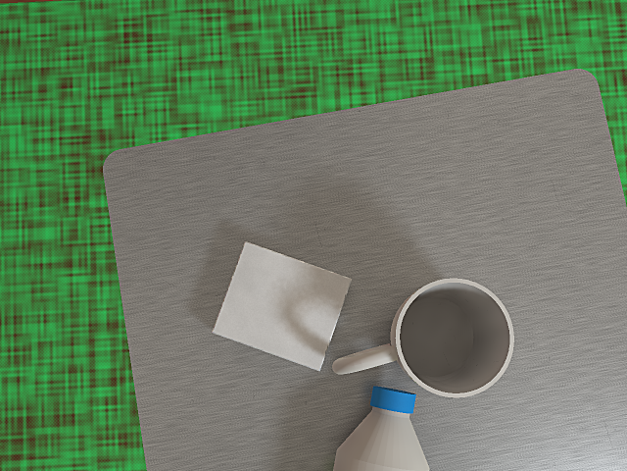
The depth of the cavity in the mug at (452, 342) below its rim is 91 millimeters.
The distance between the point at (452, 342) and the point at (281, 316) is 127 millimeters.
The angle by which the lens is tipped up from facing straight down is 7°.
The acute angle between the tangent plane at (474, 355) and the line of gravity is 7°.
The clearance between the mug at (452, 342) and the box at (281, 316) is 14 millimeters.
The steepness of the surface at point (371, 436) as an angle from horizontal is 45°.
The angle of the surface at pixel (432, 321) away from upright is 90°.
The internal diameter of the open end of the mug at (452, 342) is 68 millimeters.
